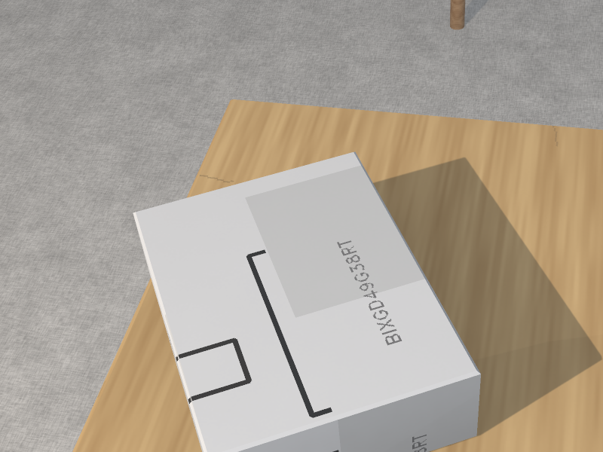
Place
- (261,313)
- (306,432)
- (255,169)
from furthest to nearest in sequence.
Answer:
(255,169)
(261,313)
(306,432)

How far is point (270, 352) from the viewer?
0.853 ft

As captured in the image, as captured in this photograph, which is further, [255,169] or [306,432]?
[255,169]

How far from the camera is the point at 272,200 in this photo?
11.81 inches

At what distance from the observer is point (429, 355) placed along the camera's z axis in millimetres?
255

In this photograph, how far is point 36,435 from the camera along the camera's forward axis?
4.510 ft

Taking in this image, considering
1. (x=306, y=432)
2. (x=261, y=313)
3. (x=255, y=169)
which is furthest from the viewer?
(x=255, y=169)

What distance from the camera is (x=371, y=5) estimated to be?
2.043 meters

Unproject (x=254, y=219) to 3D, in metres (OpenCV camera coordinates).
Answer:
(-0.014, -0.002, 0.295)

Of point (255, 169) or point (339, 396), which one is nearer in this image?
point (339, 396)

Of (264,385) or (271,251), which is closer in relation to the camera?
(264,385)

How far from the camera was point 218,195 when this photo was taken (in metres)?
0.303

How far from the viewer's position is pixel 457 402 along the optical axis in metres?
0.256

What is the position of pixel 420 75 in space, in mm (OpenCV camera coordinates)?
(216, -274, 1867)

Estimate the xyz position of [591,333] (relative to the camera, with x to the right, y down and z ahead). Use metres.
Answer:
(0.083, 0.031, 0.292)

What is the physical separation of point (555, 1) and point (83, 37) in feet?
3.073

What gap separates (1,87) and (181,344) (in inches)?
70.57

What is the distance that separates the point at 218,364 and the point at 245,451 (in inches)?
1.02

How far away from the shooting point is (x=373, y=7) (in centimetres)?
203.8

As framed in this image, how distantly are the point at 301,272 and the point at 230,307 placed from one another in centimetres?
2.2

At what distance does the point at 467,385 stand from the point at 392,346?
0.021 m

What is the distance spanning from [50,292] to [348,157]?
1316mm

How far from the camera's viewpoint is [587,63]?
1.852 m
